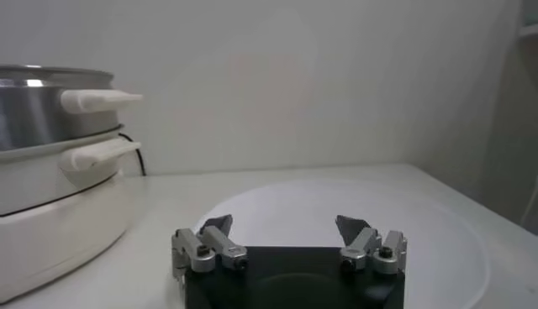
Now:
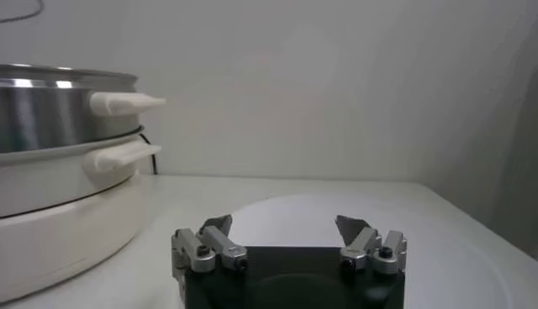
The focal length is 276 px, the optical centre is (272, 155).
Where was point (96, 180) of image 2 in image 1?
[75, 178]
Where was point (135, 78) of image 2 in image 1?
[111, 75]
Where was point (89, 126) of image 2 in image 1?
[64, 124]
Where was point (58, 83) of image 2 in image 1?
[28, 82]
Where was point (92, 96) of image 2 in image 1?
[63, 93]
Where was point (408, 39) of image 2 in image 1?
[384, 20]
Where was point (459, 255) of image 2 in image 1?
[443, 224]
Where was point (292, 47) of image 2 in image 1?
[270, 37]
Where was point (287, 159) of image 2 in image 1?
[275, 149]
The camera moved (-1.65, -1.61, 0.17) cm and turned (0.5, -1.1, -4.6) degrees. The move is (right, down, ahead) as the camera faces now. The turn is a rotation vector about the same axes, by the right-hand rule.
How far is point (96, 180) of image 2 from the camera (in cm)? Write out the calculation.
In image 1: (75, 178)
Lens distortion: small
Corrected for the turn = (75, 178) rotated by (-0.5, 1.1, 4.6) degrees = (82, 165)
Disparity in y = 165 - 180 = -15 px
Pixels from centre = 165 - 155 = 10 px
Depth = (focal length * move down - pixels from centre * move ahead) / disparity = (276 * (-1.61) - 10 * 0.17) / (-15) = (-444.36 - 1.7) / (-15) = -446.06 / (-15) = 29.7 cm
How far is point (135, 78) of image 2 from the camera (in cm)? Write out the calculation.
In image 1: (111, 75)
Lens distortion: small
Corrected for the turn = (111, 75) rotated by (-0.5, 1.1, 4.6) degrees = (125, 66)
Disparity in y = 66 - 78 = -12 px
Pixels from centre = 66 - 155 = -89 px
Depth = (focal length * move down - pixels from centre * move ahead) / disparity = (276 * (-1.61) - (-89) * 0.17) / (-12) = (-444.36 - (-15.13)) / (-12) = -429.23 / (-12) = 35.8 cm
